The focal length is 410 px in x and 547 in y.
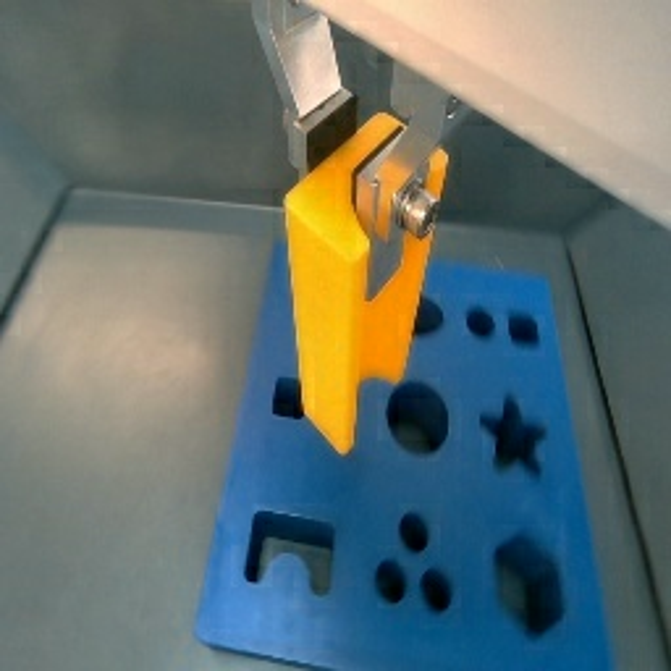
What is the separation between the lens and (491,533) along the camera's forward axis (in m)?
0.25

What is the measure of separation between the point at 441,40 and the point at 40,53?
1.394 feet

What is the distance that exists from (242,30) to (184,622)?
34.3 centimetres

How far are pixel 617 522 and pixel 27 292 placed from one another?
1.717 feet

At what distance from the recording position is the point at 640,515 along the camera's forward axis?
295 millimetres

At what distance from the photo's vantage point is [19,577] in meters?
0.28

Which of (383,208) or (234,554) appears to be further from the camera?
(234,554)

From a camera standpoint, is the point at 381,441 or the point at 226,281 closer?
the point at 381,441

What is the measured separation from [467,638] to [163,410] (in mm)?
252

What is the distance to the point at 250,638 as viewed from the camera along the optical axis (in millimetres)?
223

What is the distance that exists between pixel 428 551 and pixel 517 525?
58 mm

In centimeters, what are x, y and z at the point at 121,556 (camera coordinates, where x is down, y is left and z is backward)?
(11.7, 14.5, -28.5)

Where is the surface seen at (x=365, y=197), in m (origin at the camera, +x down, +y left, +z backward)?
(-0.029, -0.010, -0.114)

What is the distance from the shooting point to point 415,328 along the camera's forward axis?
352mm

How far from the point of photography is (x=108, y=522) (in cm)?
29.5

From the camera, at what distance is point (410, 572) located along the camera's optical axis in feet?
0.78

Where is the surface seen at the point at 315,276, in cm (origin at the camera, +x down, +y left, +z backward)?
(-1.4, 0.4, -13.0)

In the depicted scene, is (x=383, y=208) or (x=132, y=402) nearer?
(x=383, y=208)

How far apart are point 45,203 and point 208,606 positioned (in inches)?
14.60

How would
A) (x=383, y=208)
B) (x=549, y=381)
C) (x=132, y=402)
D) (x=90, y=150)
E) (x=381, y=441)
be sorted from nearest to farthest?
(x=383, y=208) < (x=381, y=441) < (x=549, y=381) < (x=132, y=402) < (x=90, y=150)

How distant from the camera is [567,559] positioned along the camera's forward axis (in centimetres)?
24.3

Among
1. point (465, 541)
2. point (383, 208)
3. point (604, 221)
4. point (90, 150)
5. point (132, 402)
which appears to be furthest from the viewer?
point (90, 150)

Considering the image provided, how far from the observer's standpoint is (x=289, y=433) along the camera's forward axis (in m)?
0.28
